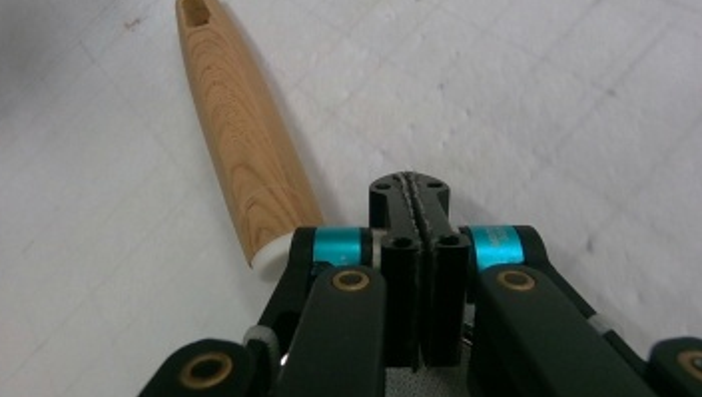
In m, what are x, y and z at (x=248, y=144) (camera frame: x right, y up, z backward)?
(-0.030, 0.016, -0.126)

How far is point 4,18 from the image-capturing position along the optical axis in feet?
0.781

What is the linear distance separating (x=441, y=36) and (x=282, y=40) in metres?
0.057

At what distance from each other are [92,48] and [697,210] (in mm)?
228

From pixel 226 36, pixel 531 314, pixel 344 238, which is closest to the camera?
pixel 531 314

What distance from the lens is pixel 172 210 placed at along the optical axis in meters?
0.142

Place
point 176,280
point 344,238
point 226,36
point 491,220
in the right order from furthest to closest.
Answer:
point 226,36
point 176,280
point 491,220
point 344,238

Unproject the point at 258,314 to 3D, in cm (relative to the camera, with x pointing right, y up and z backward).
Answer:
(-2.4, -3.0, -11.5)

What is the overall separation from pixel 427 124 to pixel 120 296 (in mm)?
108

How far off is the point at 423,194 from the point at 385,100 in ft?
0.154

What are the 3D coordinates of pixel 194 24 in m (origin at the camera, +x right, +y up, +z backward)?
(-0.057, 0.064, -0.159)

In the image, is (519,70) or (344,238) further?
(519,70)

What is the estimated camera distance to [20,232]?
6.55 inches

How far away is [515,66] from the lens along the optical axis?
11.6 cm

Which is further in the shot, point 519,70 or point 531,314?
point 519,70

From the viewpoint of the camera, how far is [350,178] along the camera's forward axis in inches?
4.80

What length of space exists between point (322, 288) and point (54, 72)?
20.1 centimetres

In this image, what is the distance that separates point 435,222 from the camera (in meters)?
0.079

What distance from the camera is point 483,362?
6.9 centimetres

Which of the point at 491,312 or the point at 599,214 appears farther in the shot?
the point at 599,214

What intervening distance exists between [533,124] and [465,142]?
0.056 ft

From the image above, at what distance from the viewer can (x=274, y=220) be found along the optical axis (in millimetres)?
114

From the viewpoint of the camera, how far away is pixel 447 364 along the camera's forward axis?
0.253ft
